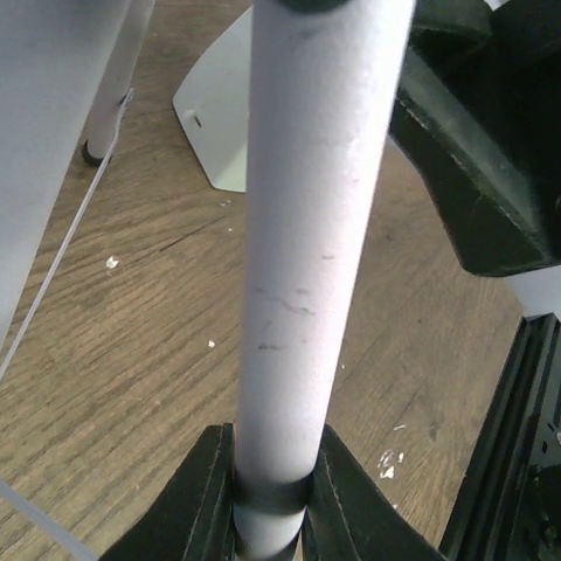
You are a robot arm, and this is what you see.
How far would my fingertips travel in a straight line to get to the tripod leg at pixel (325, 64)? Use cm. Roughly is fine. ~8 centimetres.
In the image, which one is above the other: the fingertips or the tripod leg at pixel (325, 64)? The tripod leg at pixel (325, 64).
